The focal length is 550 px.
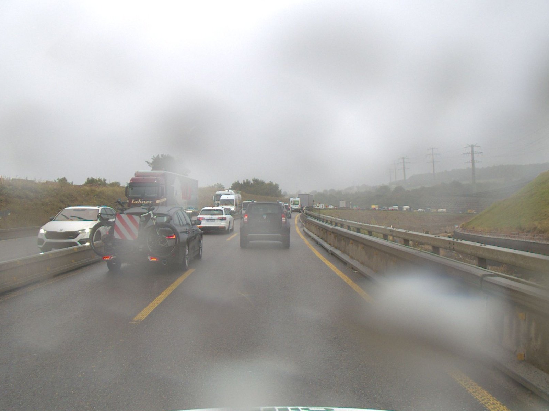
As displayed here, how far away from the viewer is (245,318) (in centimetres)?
740

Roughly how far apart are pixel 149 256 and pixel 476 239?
6.14 metres

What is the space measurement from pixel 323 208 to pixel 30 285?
2224 centimetres

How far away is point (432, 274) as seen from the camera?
24.5 feet

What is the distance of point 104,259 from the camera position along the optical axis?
1077 cm

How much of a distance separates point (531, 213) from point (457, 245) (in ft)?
12.8

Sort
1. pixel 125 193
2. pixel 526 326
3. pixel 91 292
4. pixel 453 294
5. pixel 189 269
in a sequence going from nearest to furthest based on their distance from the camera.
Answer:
pixel 526 326 < pixel 453 294 < pixel 91 292 < pixel 189 269 < pixel 125 193

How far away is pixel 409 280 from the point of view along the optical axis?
8.54 metres

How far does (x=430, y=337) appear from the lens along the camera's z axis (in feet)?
21.8

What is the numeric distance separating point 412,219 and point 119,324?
4.99 metres

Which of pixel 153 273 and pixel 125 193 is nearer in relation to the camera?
pixel 153 273

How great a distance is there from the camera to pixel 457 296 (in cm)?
645

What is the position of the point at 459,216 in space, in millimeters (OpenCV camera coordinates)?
(2566, 145, 7767)

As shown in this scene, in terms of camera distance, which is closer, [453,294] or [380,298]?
[453,294]

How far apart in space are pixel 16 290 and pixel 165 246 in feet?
9.13

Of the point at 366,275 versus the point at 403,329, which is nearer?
the point at 403,329

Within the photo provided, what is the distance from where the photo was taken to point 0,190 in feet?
132

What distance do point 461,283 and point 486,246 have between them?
1274 mm

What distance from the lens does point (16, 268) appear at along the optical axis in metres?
9.84

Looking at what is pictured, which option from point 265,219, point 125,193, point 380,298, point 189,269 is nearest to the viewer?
point 380,298

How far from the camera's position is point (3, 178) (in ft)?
144

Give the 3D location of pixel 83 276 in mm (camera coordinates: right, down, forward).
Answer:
(-3685, 1310, 10597)

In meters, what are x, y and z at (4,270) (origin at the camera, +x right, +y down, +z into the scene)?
(-4.53, 1.05, 9.20)
